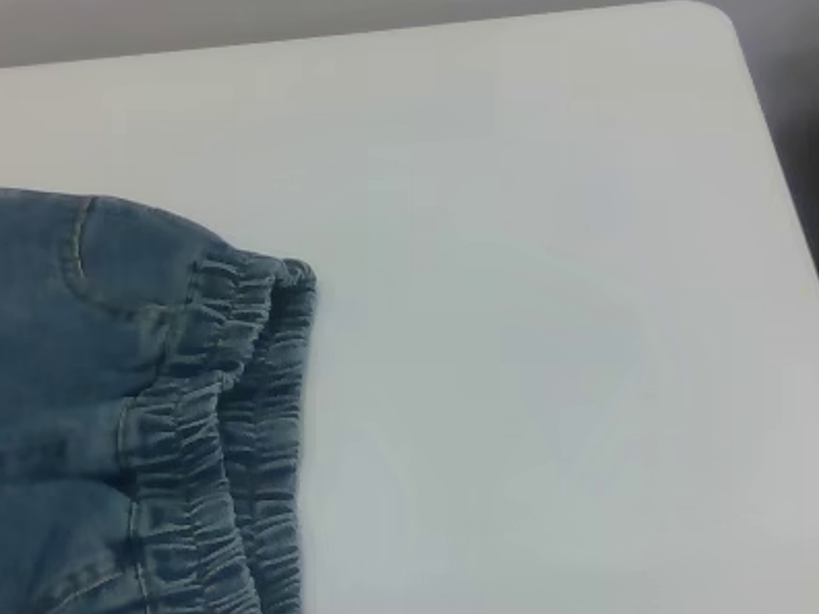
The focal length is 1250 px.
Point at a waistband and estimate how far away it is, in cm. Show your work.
Location: (226, 505)
Edge pixels: (133, 483), (294, 490)
Apparent size = sqrt((294 - 133)^2 + (490 - 483)^2) = 161 px
Real size ≈ 6.5 cm
Depth = focal length * real size / apparent size = 1250 * 6.5 / 161 = 50.5 cm
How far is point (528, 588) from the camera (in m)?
0.463
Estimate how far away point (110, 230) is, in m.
0.578
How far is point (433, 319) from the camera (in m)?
0.544
